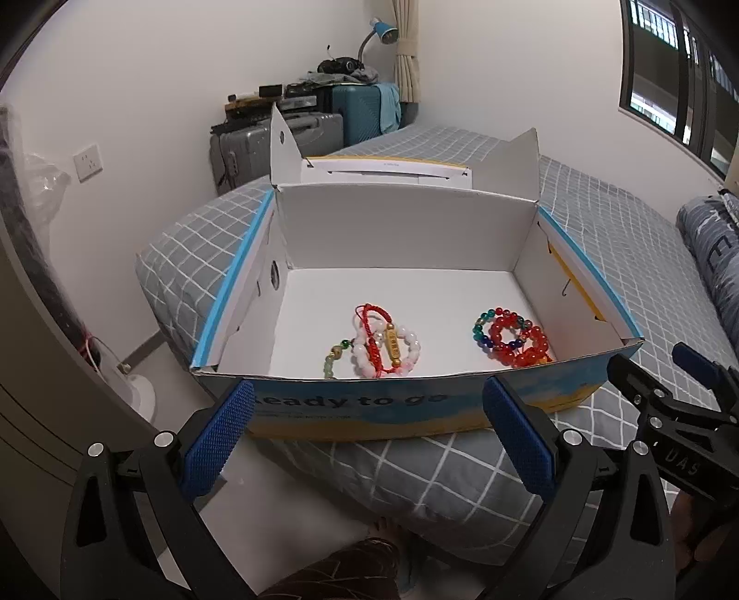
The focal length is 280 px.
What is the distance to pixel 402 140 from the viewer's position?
3.263 feet

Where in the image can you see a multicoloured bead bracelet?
(480,330)

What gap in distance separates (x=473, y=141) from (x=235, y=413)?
1294 mm

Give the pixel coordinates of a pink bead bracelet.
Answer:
(407, 351)

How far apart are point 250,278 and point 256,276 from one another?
0.016m

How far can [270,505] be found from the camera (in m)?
0.585

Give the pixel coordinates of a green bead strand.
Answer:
(333, 358)

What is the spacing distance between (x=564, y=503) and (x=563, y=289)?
30.0cm

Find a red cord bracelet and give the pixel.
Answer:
[374, 323]

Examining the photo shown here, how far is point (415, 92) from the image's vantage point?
1052 mm

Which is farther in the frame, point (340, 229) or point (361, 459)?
point (340, 229)

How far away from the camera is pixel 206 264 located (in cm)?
37.9

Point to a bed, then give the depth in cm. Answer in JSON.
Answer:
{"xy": [600, 239], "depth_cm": 56.3}

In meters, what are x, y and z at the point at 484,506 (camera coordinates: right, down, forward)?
(0.098, 0.170, 0.177)

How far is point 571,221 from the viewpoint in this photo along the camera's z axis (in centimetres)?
61.9

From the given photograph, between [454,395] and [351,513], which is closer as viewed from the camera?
[454,395]

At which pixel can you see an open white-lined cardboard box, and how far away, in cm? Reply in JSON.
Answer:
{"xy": [407, 230], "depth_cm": 34.0}

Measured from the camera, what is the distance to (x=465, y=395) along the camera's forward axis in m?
0.158

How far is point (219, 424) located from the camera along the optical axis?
0.252 feet

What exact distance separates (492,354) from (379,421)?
16.7 centimetres

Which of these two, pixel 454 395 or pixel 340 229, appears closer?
pixel 454 395

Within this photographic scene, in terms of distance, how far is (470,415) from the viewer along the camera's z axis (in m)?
0.188

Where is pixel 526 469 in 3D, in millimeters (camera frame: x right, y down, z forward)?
(49, 51, 66)
